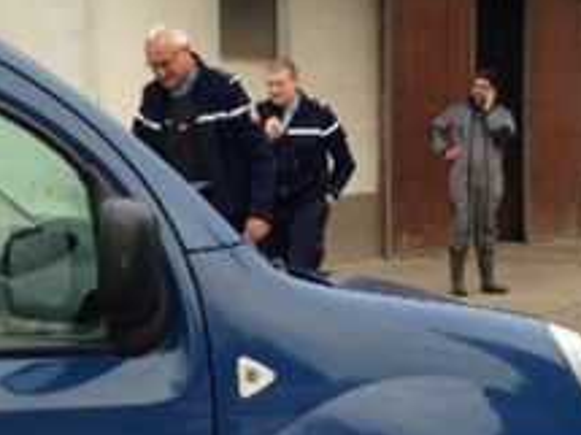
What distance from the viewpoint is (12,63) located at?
2.76 metres

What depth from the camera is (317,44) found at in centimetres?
1473

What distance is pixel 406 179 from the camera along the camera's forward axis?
15.9 metres

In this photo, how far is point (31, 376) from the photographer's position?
2.63 m

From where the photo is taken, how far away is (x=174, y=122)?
743 centimetres

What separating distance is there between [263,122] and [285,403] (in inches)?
211

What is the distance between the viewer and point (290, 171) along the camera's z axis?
27.6 ft

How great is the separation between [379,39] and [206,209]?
12.8 metres

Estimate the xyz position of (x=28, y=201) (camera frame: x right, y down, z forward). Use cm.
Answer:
(-45, -3, 277)

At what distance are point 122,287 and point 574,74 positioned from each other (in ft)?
58.1

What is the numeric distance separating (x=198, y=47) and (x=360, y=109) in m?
2.75

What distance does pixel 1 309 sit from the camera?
2.70 meters

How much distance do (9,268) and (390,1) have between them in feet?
43.1

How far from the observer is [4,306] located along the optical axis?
2.70m

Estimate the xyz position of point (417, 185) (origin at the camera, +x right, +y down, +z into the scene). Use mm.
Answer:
(1265, -323, 16069)

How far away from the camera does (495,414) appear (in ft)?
10.1

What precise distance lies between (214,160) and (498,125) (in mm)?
5091

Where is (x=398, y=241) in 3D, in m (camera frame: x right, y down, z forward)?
(1.06, 0.24, 15.81)
